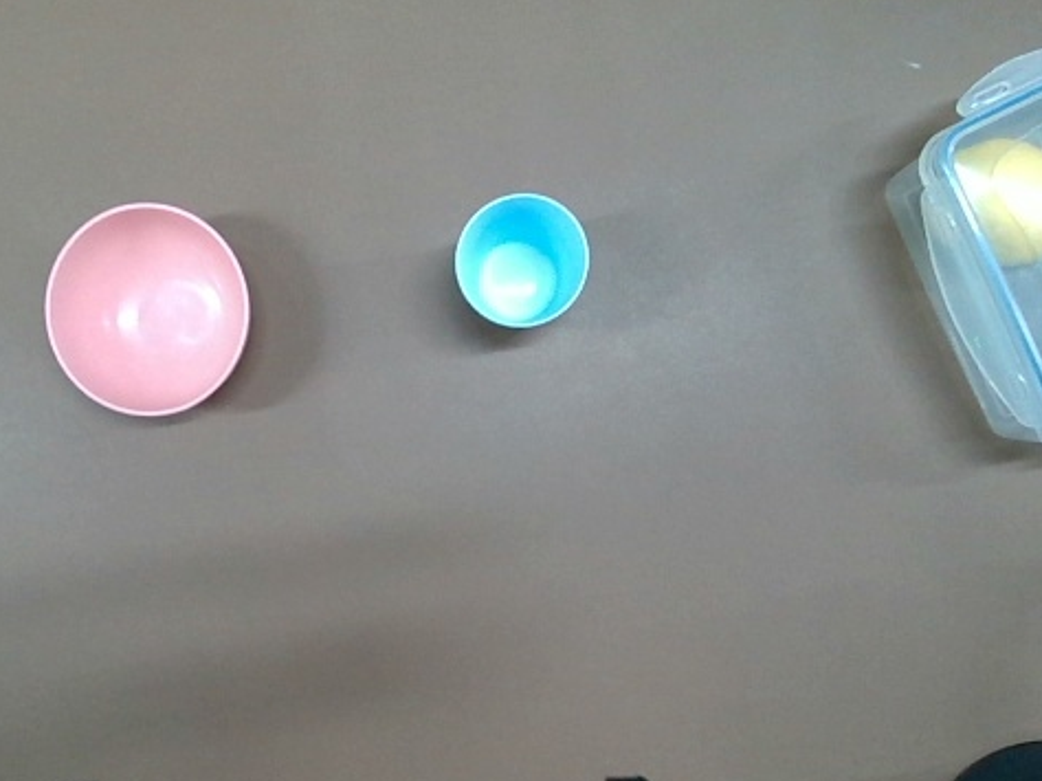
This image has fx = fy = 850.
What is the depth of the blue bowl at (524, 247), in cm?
55.4
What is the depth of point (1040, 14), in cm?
52.4
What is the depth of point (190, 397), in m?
0.57
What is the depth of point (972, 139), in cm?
47.6
